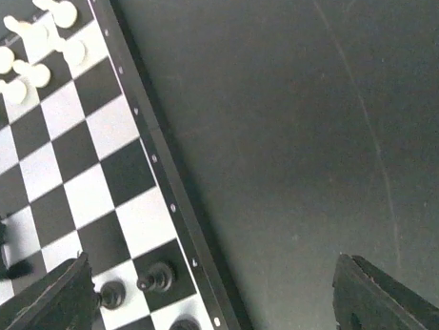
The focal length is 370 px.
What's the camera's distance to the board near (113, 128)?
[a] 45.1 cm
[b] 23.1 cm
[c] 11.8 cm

[b]

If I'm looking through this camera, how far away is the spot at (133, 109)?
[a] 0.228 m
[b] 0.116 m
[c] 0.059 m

[a]

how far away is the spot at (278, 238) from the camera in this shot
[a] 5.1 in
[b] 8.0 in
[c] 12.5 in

[b]

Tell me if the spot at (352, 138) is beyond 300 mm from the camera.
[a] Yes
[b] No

[b]

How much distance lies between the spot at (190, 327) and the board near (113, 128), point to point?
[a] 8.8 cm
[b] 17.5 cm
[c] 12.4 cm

[c]

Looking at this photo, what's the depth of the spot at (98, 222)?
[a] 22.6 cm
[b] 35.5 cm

[a]

